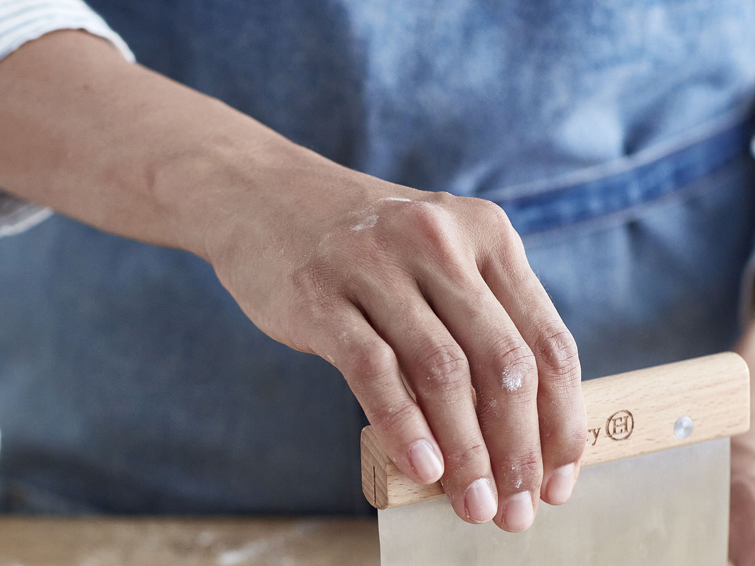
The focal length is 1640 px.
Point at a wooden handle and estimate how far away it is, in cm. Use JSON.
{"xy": [614, 419], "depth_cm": 53.7}
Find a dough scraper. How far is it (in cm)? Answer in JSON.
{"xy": [569, 547], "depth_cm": 55.3}
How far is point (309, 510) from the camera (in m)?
0.79
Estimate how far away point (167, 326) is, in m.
0.73
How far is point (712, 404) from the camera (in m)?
0.56
